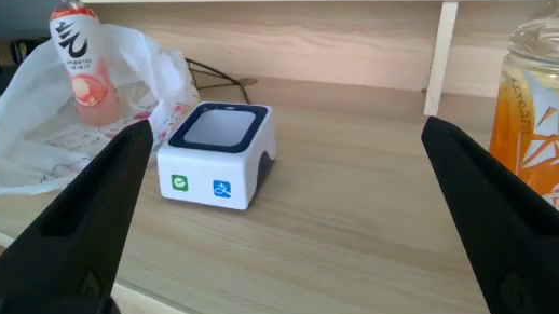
**Does the bottle @ 551,135 appear deeper in the image than point 213,176? Return a boolean.**
false

**Does point 215,162 appear deeper in the image than point 419,119? Return a boolean.**
false

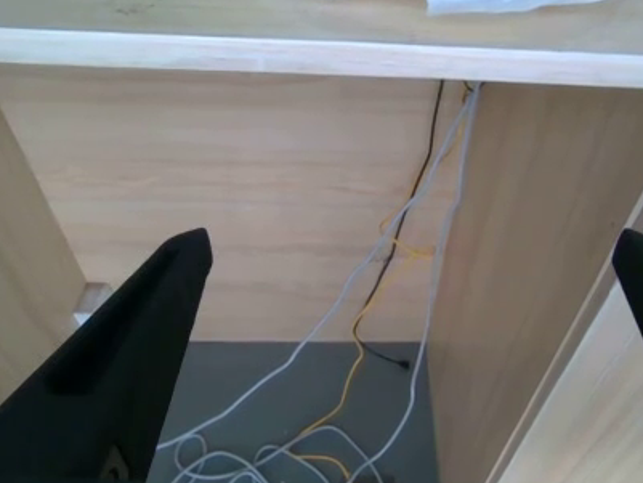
**Does point 337,366 appear deeper in the image than point 299,133? Return a boolean.**
true

**Does point 162,474 appear deeper in the image than point 576,365? Return a boolean.**
true

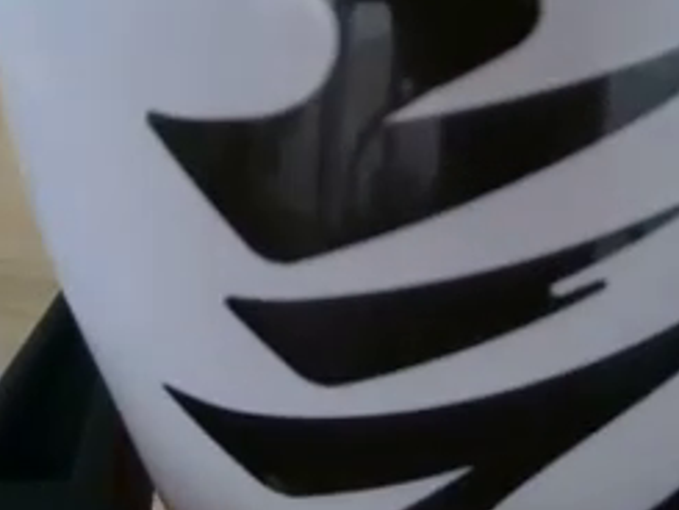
**Does point 203,275 appear deeper in the image than point 76,367? Return a boolean.**
false

